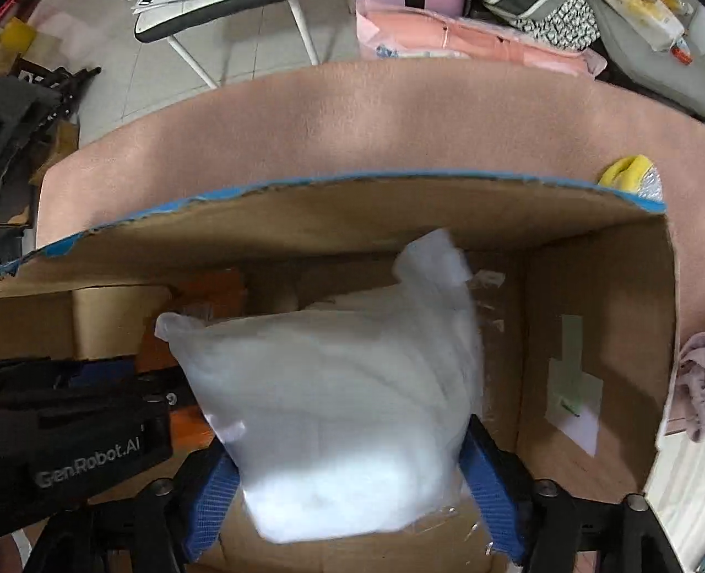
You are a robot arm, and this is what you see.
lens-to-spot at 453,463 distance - 4in.
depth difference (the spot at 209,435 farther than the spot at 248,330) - 2in.
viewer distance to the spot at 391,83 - 7in.
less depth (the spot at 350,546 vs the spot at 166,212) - The spot at 166,212.
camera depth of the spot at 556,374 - 5in.
